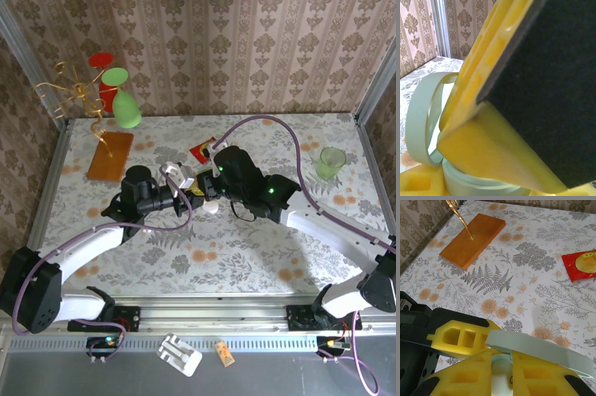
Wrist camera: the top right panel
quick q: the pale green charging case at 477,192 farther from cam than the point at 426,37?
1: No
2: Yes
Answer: 1
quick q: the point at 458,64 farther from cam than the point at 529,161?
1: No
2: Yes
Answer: 2
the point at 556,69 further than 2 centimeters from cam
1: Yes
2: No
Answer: 1
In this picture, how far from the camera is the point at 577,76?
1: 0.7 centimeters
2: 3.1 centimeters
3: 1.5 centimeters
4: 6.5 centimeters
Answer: 2
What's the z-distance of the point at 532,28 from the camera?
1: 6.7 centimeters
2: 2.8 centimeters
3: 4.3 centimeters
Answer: 2
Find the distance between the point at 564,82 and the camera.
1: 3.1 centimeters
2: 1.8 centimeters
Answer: 1
